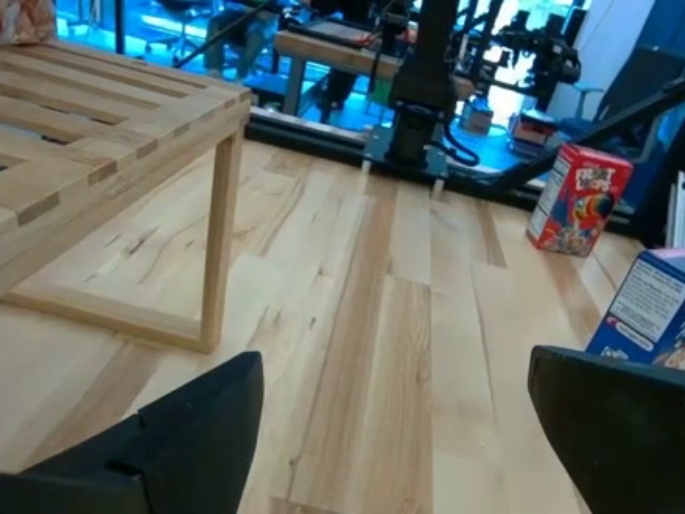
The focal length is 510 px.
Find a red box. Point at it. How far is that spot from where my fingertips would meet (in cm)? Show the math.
Where the fingertips would meet: pixel (395, 373), depth ≈ 11.0 cm
Red box: pixel (590, 173), depth ≈ 59.2 cm
Ahead = object depth − fingertip depth = 59.2 − 11.0 = 48.2 cm
Right of the fingertips ≈ 27.5 cm
Down from the fingertips ≈ -15.0 cm
Total distance = √(ahead² + right² + down²) = √(48.2² + 27.5² + (-15.0)²) = 57.5 cm
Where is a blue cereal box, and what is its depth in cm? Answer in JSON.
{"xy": [681, 288], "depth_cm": 31.2}
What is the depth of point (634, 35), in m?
3.380
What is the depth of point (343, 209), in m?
0.610
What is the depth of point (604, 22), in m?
3.415
